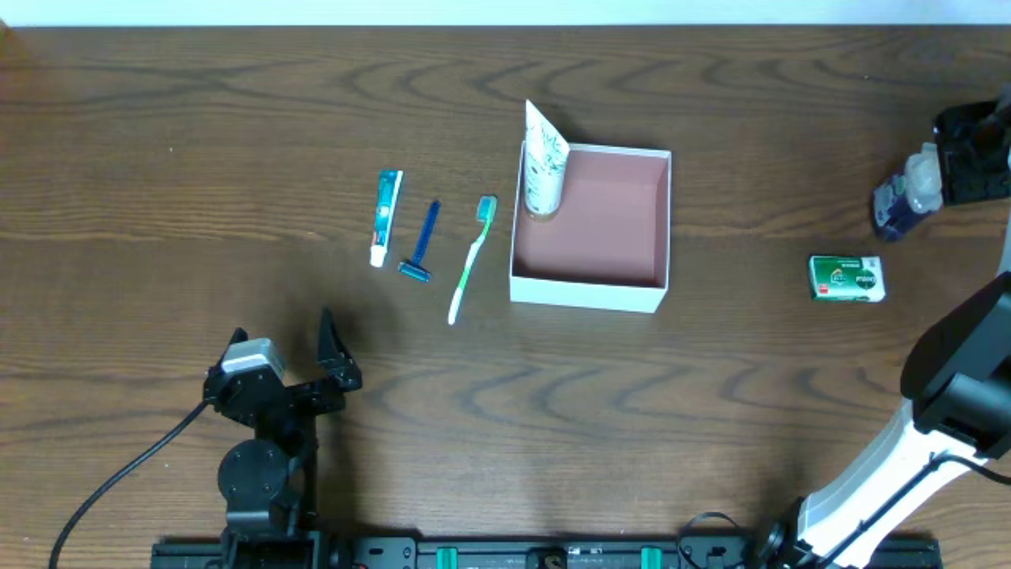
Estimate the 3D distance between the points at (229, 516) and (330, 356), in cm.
17.3
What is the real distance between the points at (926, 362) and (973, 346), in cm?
4.8
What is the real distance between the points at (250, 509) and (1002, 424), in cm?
56.9
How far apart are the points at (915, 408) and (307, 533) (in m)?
0.517
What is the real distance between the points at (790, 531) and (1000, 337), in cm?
30.5
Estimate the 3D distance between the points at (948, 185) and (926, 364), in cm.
33.1
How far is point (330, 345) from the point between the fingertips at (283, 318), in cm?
8.5
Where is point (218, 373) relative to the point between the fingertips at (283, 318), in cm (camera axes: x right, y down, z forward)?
-4.9, 5.2, -4.9
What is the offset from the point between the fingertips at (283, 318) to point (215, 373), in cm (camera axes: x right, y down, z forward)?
-5.2, 5.2, -4.8
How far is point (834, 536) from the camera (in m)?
0.648
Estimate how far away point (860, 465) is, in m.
0.631
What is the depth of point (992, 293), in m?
0.485
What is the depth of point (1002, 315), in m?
0.478
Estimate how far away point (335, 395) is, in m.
0.716
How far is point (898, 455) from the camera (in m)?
0.574
